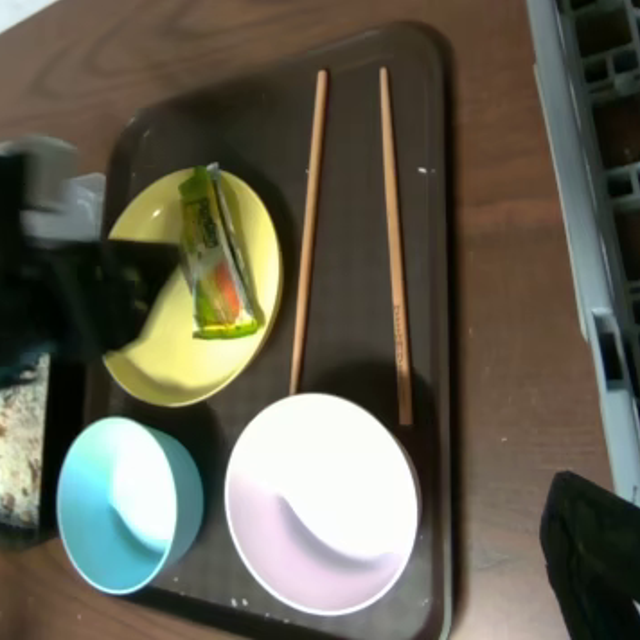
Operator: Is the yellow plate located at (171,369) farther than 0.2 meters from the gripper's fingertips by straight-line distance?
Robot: yes
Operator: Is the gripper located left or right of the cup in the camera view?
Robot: right
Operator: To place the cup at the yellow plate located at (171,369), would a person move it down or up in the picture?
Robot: up
